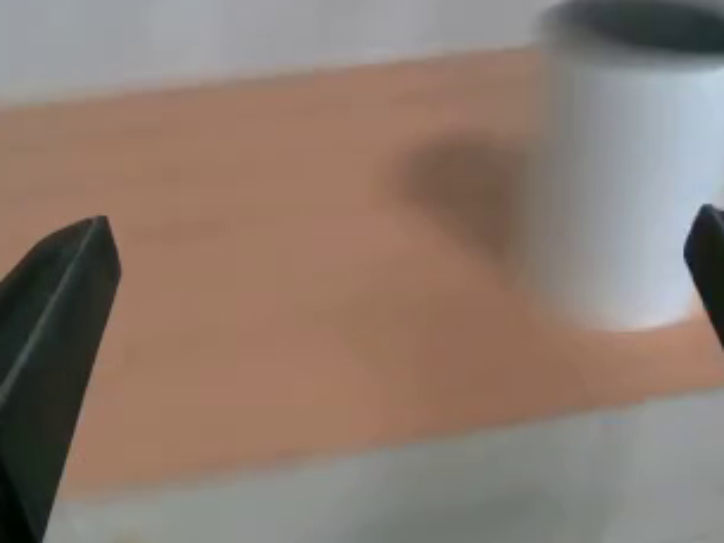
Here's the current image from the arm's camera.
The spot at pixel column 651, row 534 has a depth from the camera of 71.5 centimeters.
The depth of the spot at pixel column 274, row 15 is 93.4 centimeters.
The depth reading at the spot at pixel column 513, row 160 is 78.0 centimeters.
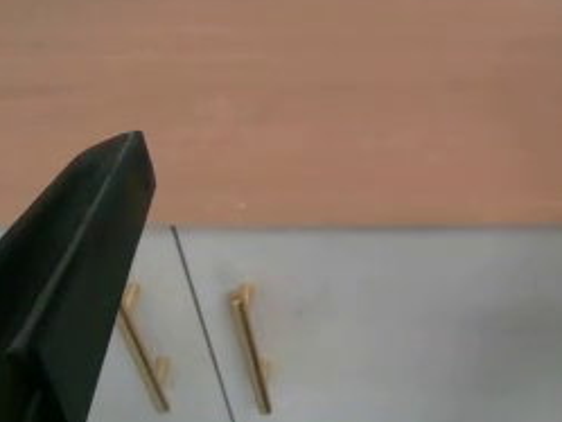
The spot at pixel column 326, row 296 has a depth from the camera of 50.3 centimeters.
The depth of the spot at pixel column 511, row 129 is 47.1 centimeters.
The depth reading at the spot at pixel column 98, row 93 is 53.9 centimeters.
